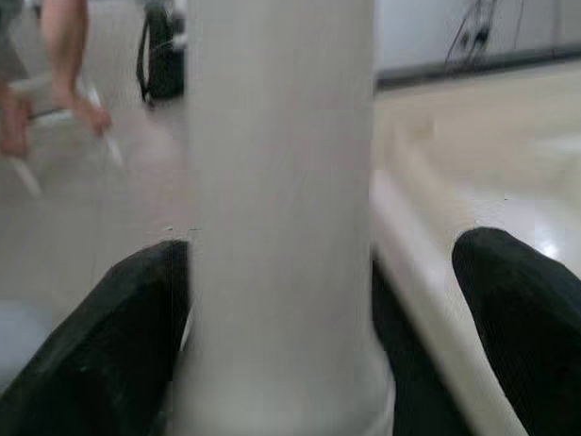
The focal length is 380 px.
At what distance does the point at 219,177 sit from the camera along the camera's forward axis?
0.220 feet

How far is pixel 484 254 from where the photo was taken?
0.083 m

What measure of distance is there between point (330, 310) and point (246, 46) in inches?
1.92

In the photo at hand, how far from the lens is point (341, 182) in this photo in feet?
0.231

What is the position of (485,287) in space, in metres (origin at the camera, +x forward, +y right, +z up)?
(0.082, 0.042, -0.015)

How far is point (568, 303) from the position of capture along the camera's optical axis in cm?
6.3

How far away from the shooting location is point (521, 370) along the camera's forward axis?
2.82 inches

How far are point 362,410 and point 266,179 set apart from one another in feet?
0.158

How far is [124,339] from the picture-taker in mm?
65

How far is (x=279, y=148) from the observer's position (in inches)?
2.55

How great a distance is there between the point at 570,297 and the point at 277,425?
0.055 m

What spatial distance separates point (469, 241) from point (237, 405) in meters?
0.063

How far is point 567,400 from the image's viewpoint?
0.204 feet

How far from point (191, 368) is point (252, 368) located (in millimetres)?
14

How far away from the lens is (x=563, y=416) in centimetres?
6.3

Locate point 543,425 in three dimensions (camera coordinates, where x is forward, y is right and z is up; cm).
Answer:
(6.7, 4.5, -3.6)

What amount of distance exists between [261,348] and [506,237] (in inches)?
2.33

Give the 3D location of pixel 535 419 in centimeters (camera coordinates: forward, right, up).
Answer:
(6.9, 4.4, -3.6)
